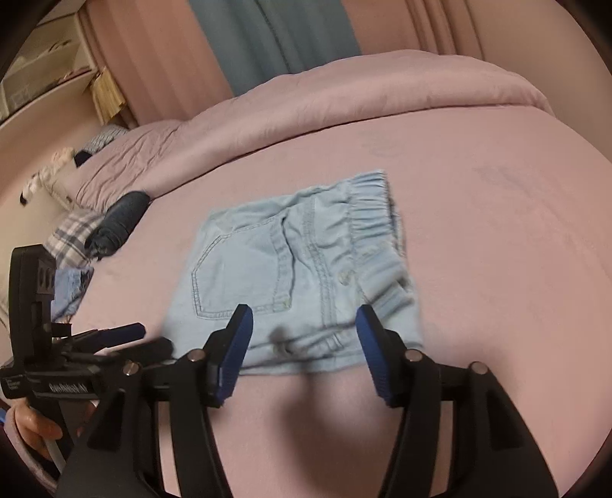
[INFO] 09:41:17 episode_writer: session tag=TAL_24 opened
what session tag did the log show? The session tag is TAL_24.
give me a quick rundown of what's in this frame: A two-fingered black gripper is facing a folded light denim garment on a pink bed, with more clothes off to the left and curtains behind.
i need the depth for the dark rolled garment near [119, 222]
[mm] 496 millimetres
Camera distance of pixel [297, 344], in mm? 149 millimetres
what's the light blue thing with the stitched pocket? It's a folded denim garment.
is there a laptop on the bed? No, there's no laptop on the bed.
